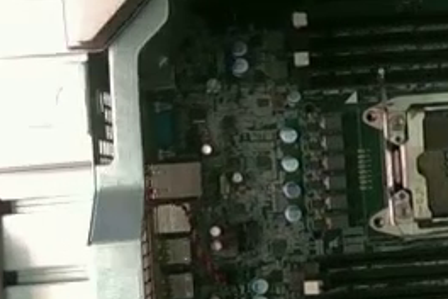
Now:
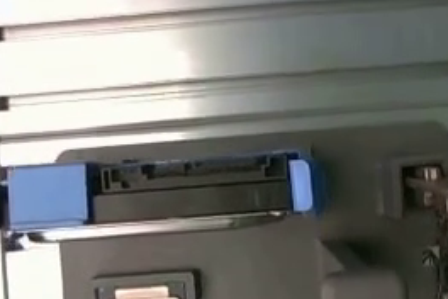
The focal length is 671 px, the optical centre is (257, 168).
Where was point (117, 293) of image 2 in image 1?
out of view
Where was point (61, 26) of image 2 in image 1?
out of view
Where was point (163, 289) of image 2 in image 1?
out of view
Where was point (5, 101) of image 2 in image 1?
out of view
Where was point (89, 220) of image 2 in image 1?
out of view
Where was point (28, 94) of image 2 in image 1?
out of view
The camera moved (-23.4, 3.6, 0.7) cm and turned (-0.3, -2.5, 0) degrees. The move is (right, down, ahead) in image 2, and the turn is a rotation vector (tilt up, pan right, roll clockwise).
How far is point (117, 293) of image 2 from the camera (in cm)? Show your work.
Same point in image 1: out of view, so can't triangulate
Depth ≈ 35.5 cm
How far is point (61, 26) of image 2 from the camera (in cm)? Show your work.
Same point in image 1: out of view, so can't triangulate
Depth ≈ 38.1 cm
